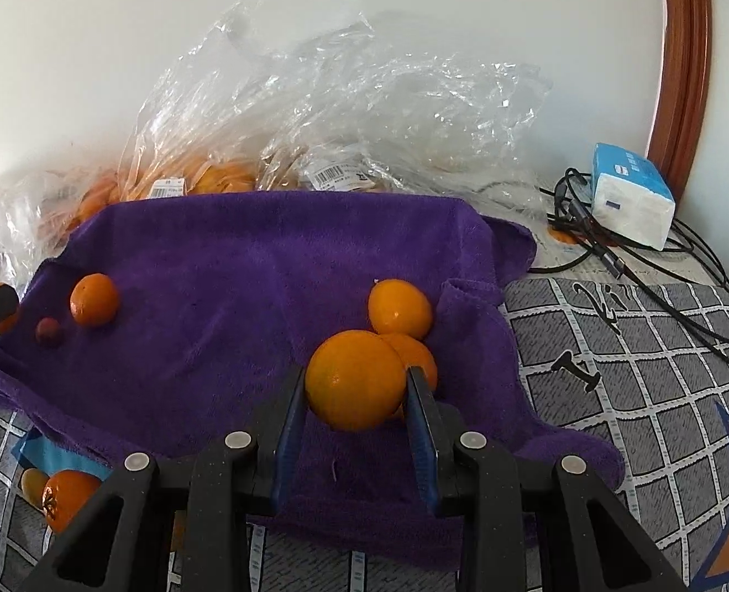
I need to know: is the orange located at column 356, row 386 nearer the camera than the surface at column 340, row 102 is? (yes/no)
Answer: yes
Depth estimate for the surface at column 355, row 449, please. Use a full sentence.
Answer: Along the camera's viewing axis, the surface at column 355, row 449 is 5 inches out.
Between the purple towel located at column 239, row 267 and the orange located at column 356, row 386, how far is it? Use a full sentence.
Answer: The direct distance between the orange located at column 356, row 386 and the purple towel located at column 239, row 267 works out to 6 inches.
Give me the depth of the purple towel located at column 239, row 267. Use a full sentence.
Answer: The purple towel located at column 239, row 267 has a depth from the camera of 9 inches.
